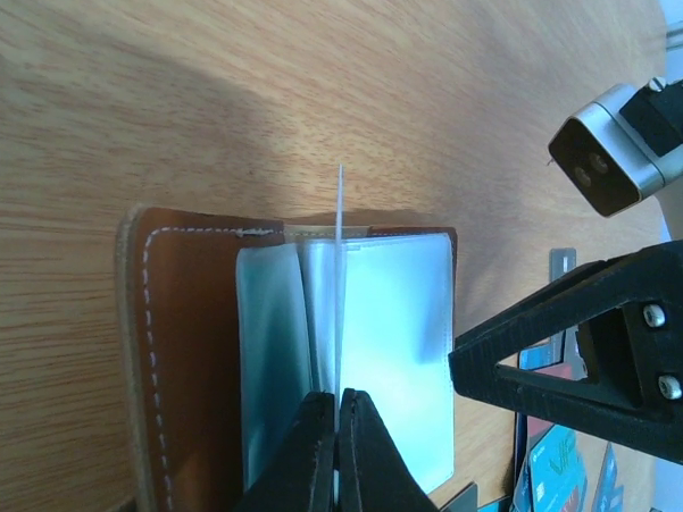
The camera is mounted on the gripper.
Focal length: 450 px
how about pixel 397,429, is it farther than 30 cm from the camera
no
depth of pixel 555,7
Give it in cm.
29.6 cm
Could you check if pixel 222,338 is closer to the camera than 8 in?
yes
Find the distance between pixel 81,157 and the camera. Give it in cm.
8.9 cm
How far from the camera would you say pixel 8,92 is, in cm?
8.0 cm
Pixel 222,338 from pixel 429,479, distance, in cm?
10.7 cm
